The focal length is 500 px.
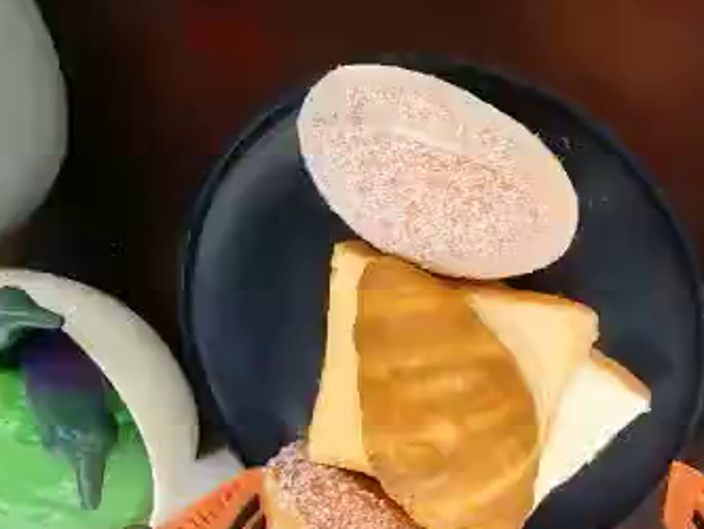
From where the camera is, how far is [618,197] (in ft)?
0.647

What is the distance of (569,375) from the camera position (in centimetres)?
19.1

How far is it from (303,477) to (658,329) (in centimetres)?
18.1

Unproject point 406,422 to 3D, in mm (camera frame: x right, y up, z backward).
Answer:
(18, -54, -172)

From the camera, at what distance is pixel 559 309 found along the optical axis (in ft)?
0.613

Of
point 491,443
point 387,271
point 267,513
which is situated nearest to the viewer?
point 491,443

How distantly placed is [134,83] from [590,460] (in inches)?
11.05

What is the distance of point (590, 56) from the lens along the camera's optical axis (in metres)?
0.202

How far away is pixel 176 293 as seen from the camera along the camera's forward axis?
30.1 cm

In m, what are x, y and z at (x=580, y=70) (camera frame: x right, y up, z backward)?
(0.089, 0.076, -0.204)

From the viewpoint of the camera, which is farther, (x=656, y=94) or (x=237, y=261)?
(x=237, y=261)

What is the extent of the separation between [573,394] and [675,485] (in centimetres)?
6.2

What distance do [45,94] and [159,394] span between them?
136 millimetres

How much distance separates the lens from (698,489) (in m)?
0.129

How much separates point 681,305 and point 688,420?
0.053m

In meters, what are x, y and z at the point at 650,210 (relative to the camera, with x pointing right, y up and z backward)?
(0.118, 0.024, -0.192)

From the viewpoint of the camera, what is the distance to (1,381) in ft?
0.841

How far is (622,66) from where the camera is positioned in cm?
19.8

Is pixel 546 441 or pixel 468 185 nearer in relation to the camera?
pixel 468 185

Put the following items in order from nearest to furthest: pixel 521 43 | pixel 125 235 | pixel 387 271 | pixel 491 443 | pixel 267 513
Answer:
pixel 491 443 < pixel 387 271 < pixel 521 43 < pixel 267 513 < pixel 125 235

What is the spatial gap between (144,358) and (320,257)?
0.098 meters

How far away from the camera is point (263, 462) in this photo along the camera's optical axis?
0.947 feet

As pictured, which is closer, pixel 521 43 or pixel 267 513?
pixel 521 43
